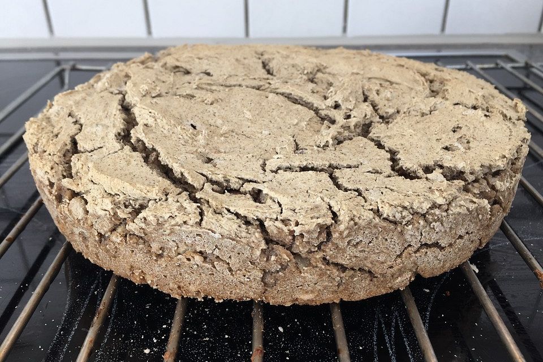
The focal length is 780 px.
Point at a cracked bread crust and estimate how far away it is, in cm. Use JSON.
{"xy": [279, 171], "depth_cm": 39.2}
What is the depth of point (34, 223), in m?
0.477
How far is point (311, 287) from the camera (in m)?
0.388
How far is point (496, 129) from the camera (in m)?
0.424
